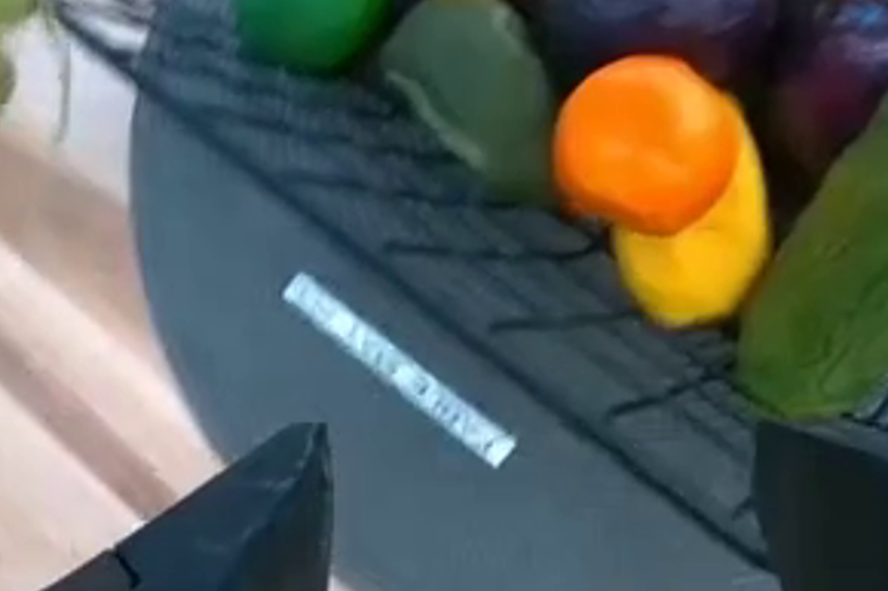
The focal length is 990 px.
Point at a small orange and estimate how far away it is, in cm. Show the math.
Position in the image: (644, 130)
Edges: (563, 114), (734, 171)
Size in the image = √((734 - 563)² + (171 - 114)²) = 180 px
Physical size ≈ 4.3 cm
Distance from the camera = focal length × physical size / size in the image = 990 × 4.3 / 180 = 23.6 cm
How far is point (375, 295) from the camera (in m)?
0.336
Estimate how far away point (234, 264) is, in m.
0.357
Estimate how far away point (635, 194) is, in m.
0.234
